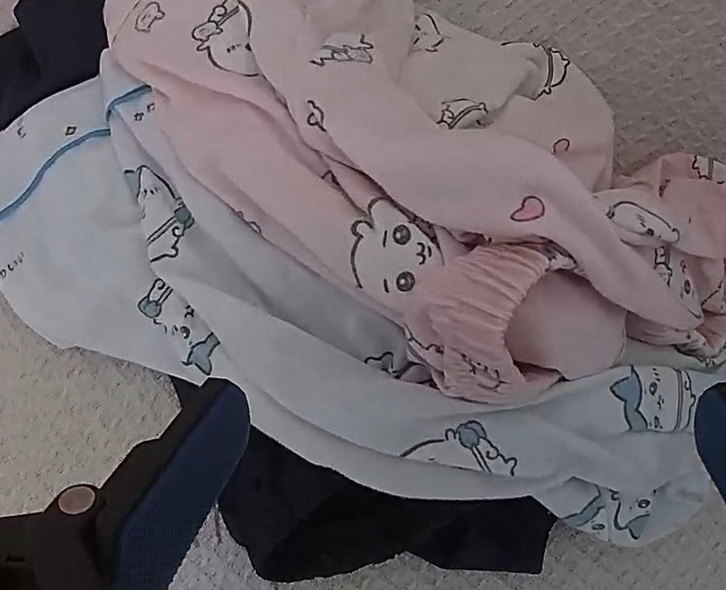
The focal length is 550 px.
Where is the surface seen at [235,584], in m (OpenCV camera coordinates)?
(-0.049, 0.103, 0.173)

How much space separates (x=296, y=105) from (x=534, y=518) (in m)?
0.148

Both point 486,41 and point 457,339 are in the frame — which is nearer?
point 457,339

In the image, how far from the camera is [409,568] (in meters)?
0.182

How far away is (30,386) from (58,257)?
53mm

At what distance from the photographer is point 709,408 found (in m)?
0.088

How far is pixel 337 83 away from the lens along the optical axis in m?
0.145

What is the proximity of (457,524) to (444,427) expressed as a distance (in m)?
0.043

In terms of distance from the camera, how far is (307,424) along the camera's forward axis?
6.03 inches

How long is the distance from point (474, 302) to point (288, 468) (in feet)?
0.254

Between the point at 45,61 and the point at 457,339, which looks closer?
the point at 457,339

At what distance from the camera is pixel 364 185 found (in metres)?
0.141

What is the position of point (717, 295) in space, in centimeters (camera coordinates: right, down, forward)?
(13.7, 0.4, 18.3)

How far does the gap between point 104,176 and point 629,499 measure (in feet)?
0.670

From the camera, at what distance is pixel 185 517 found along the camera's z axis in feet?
0.284

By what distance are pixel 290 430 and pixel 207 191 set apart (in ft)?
0.239

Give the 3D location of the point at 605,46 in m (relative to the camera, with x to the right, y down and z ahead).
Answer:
(0.095, -0.099, 0.187)

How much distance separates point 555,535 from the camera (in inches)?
7.46

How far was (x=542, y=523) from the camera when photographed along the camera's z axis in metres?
0.168

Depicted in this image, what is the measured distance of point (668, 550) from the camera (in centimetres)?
19.1
